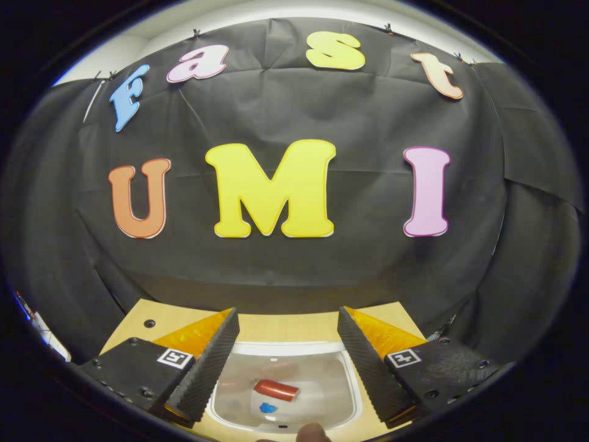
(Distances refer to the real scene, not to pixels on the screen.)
distance from the spot at pixel column 442, row 194 to the spot at pixel column 386, row 349 is roughly 0.57 m
Looking through the camera, the spot at pixel column 371, row 364 is about 0.07 m away.
The camera's distance to the spot at pixel column 202, row 118 comes out to 0.45 m.
The camera sees the spot at pixel column 442, row 194 at a depth of 0.46 m.
Between the spot at pixel column 352, row 341 and the spot at pixel column 396, row 201, the object deeper in the scene is the spot at pixel column 396, row 201.
The photo places the spot at pixel column 127, row 186 at a depth of 0.49 m.
From the viewpoint of this photo, the spot at pixel column 386, row 349 is 0.07 m away.
